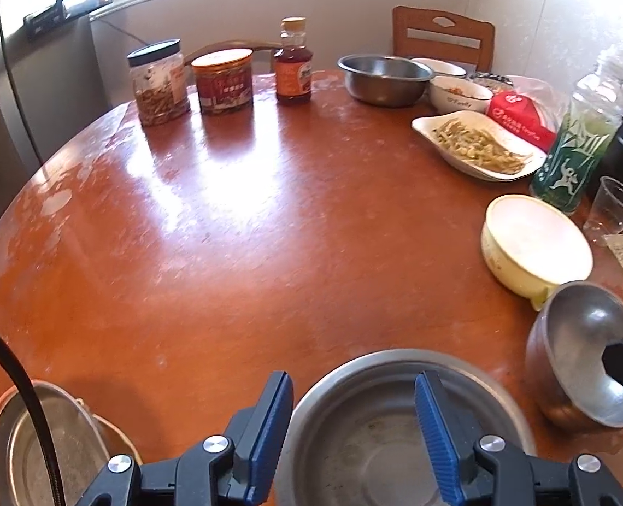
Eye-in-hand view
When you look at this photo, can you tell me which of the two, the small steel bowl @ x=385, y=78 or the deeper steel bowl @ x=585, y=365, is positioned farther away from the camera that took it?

The small steel bowl.

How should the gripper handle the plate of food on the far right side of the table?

Keep it level while lifting so the food doesn't slide off.

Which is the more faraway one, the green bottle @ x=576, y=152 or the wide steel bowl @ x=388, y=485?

The green bottle.

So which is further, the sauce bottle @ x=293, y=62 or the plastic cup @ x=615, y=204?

The sauce bottle.

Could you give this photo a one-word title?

Tabletop

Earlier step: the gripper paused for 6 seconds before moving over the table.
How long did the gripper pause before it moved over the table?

6 seconds

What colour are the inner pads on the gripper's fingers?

Blue

